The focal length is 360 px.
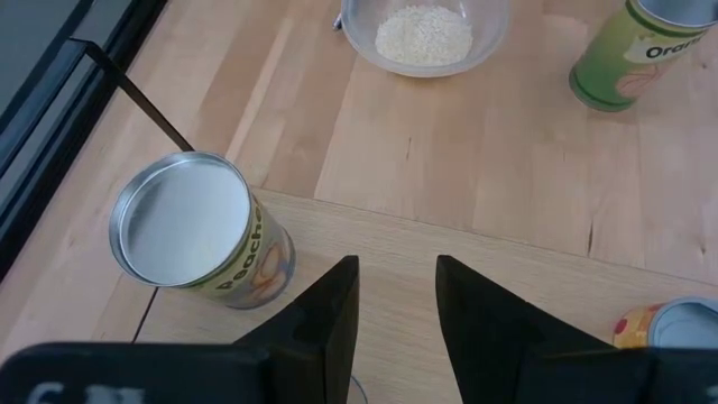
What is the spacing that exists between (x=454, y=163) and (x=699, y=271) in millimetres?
211

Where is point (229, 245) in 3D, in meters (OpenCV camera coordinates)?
(-0.061, 0.018, 0.167)

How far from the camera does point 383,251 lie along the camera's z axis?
26.0 centimetres

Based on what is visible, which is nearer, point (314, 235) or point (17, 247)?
point (314, 235)

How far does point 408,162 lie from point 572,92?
181 millimetres

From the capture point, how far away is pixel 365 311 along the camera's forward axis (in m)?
0.245

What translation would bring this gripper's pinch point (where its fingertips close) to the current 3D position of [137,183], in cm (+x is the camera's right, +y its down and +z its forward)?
(-12.1, -3.0, 6.9)

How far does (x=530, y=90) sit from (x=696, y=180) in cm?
16.3

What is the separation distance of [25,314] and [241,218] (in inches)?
10.51

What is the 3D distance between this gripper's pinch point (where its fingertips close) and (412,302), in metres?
0.146

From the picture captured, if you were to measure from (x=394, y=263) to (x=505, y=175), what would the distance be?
0.144m

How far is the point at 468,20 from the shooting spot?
37.6 cm

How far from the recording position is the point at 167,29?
0.414 meters

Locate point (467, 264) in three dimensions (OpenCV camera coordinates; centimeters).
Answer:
(7.4, 4.1, 25.5)

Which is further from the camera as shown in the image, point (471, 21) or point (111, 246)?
point (471, 21)

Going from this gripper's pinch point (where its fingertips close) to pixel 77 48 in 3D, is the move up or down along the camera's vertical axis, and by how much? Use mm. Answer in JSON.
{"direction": "up", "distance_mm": 91}

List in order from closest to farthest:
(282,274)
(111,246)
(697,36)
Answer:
1. (111,246)
2. (282,274)
3. (697,36)

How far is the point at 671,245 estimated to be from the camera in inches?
11.68

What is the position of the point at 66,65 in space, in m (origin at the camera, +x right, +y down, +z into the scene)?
(-0.132, -0.063, 0.160)

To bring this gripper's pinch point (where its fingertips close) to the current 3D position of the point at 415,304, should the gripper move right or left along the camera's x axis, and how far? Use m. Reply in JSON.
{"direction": "right", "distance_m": 0.026}

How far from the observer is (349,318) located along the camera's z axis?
0.268 ft

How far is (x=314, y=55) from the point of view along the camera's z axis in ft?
1.279

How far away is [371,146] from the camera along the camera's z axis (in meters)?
0.344

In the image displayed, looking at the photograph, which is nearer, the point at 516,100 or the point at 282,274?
the point at 282,274

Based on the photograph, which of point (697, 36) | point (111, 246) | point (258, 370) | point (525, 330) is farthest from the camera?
point (697, 36)

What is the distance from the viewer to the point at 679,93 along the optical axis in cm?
35.2

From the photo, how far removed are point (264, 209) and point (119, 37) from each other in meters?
0.340
